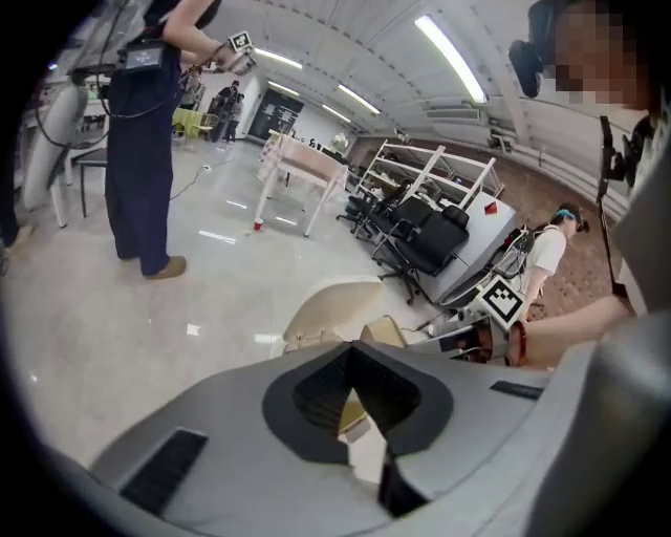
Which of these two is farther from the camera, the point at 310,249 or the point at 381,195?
the point at 381,195

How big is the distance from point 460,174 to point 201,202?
3535 mm

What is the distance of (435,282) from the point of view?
1.80 metres

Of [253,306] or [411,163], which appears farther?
[411,163]

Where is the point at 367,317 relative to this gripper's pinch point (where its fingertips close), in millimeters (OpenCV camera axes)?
(155, 332, 984)

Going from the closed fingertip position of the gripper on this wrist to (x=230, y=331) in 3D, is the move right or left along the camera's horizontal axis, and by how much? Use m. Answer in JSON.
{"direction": "left", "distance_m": 0.494}

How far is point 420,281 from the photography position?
1.95 meters

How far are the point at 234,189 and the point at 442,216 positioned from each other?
2.49 m

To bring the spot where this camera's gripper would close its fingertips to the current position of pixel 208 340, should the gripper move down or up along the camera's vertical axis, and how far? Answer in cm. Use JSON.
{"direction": "down", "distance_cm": 25.1}

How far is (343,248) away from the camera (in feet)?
5.72

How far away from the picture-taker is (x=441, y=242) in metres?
1.60

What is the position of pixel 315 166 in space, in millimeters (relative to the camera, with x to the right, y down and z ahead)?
(-236, -775, 1126)

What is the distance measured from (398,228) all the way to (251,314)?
1.73 meters

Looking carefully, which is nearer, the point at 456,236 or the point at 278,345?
the point at 278,345

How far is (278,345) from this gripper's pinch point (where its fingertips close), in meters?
0.28

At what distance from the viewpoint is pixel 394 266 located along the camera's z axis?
1.79 metres

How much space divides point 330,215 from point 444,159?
208.7 cm

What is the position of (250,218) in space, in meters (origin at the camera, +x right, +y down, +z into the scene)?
(-0.856, -0.408, 1.275)

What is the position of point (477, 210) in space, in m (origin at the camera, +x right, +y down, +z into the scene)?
(1.523, -0.615, 1.449)

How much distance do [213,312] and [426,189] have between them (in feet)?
10.94

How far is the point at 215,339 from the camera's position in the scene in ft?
1.63

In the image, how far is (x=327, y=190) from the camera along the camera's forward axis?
1300 mm

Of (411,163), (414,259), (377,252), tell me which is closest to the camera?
(414,259)

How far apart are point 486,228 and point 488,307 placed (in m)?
1.85

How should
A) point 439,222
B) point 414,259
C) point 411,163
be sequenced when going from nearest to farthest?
point 414,259
point 439,222
point 411,163

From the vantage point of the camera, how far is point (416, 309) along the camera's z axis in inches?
59.61

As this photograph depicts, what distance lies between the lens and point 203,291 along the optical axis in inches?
24.05
